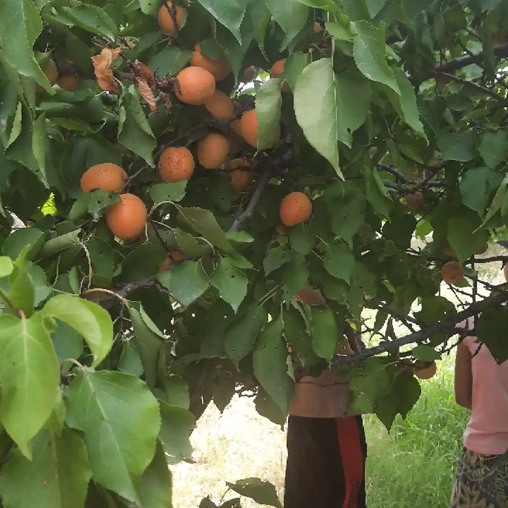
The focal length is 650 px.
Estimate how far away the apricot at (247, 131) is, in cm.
97.9
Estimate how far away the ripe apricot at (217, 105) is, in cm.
101.5
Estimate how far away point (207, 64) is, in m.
0.964
